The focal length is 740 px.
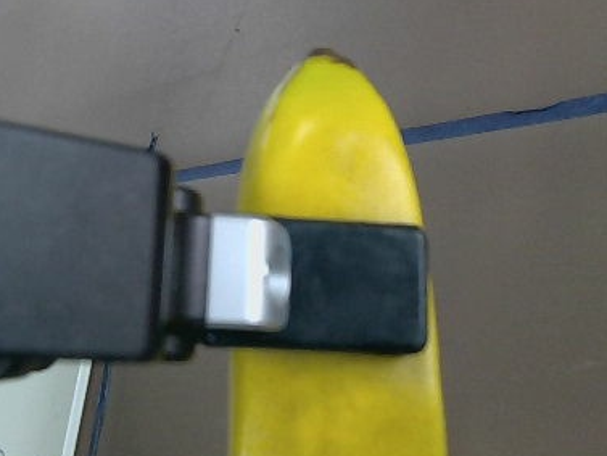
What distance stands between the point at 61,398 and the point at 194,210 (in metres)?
0.477

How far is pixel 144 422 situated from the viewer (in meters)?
0.488

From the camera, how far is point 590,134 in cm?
35.6

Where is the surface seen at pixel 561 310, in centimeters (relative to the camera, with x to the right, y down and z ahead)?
(11.5, 3.6, 34.3)

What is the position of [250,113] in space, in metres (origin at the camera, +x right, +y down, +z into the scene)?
(-0.037, -0.079, 0.508)

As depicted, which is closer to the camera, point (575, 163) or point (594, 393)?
point (594, 393)

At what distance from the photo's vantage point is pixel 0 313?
0.082 m

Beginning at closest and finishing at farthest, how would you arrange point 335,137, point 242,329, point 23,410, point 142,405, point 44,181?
point 44,181, point 242,329, point 335,137, point 142,405, point 23,410

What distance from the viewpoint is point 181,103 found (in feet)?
1.836

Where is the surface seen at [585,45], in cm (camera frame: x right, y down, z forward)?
(13.7, -8.9, 37.0)

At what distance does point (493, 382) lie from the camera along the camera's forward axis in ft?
1.159

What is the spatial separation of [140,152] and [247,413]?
0.050 metres

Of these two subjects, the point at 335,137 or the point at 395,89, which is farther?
the point at 395,89

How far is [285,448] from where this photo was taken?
4.82 inches

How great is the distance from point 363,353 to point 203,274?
3.4cm

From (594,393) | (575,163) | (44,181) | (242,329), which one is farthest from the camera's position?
(575,163)

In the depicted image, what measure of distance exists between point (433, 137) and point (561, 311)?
118 mm

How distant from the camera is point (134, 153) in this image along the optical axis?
97 millimetres

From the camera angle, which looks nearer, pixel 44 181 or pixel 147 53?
pixel 44 181

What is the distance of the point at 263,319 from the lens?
0.111 m

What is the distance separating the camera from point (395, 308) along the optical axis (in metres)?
0.120

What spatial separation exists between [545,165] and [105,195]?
0.308 meters

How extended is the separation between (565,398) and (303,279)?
25.0cm
